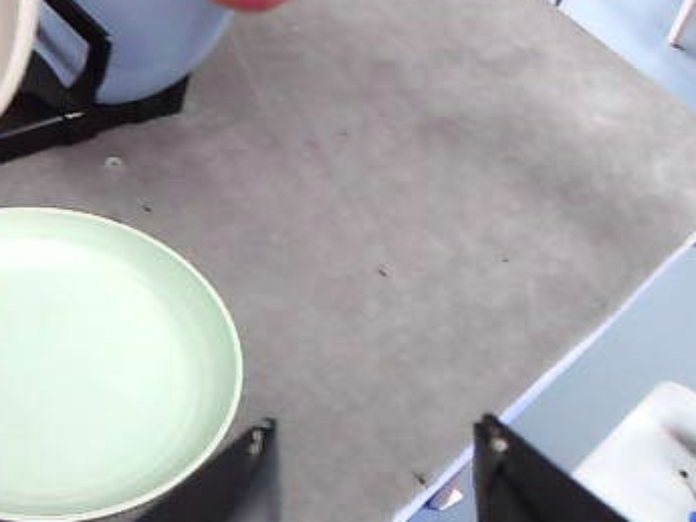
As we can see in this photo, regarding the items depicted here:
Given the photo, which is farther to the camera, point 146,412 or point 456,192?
point 456,192

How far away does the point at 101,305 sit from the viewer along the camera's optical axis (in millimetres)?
537

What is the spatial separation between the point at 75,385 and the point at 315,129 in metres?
0.314

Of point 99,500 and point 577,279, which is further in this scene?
point 577,279

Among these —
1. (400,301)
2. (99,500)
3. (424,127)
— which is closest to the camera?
(99,500)

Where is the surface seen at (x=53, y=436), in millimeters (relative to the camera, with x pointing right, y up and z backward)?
(-149, -89, -472)

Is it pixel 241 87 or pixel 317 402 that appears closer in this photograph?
pixel 317 402

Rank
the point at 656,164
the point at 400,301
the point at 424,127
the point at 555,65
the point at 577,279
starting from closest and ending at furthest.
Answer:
1. the point at 400,301
2. the point at 577,279
3. the point at 424,127
4. the point at 656,164
5. the point at 555,65

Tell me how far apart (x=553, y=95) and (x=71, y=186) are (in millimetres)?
499

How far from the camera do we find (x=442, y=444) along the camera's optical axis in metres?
0.562

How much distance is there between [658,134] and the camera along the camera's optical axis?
92.4cm

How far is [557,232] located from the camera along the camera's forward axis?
75.0cm

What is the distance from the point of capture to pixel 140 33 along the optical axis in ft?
2.057

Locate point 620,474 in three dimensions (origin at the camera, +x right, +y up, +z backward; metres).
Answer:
(0.176, -0.139, -0.589)

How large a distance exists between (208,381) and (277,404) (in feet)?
0.148

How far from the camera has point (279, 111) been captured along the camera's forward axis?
0.729 m

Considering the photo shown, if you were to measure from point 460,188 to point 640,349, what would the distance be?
4.237 feet

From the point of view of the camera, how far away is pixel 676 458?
0.614m

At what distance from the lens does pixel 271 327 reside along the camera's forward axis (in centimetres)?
57.8

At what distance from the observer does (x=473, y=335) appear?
635 millimetres

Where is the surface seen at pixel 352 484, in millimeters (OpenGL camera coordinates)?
(2, -127, -520)

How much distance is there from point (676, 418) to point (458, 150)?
285 millimetres

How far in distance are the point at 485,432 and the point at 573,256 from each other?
0.633 meters
